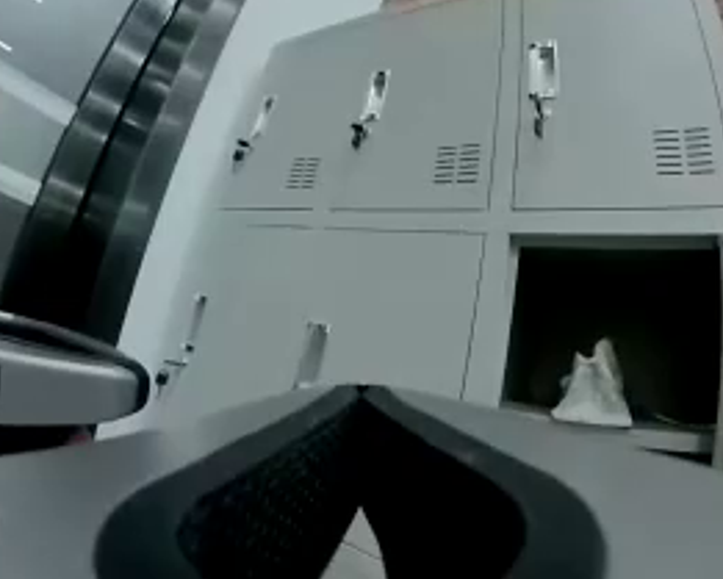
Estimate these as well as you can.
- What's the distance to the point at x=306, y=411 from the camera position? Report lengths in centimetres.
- 10.2 cm
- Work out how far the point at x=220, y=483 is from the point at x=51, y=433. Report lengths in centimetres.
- 16.4 cm
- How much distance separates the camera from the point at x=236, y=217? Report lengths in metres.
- 0.791 m
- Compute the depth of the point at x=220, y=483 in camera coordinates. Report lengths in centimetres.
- 6.7 cm
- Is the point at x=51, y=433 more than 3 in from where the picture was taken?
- Yes
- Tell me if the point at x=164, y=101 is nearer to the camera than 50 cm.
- No
